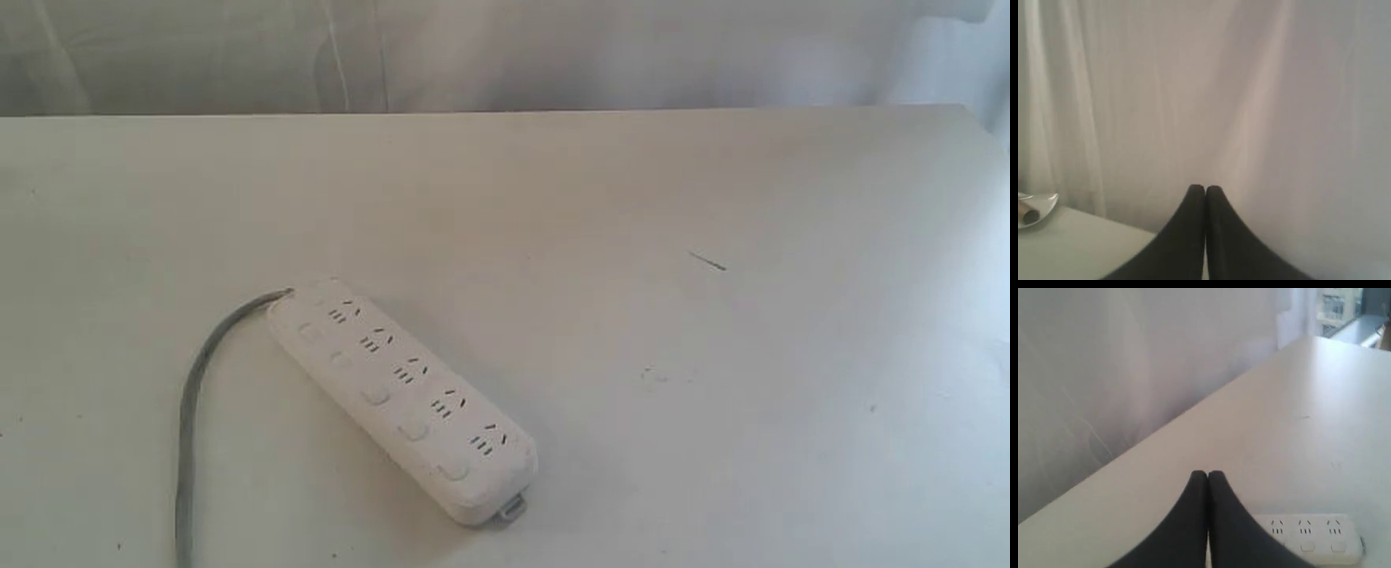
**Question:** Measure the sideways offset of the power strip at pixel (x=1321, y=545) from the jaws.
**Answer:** For the power strip at pixel (x=1321, y=545): 7 inches right.

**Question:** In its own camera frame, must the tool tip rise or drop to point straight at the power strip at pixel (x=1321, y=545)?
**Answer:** The answer is down.

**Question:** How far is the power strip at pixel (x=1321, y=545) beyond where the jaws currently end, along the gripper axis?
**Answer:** Approximately 9 inches.

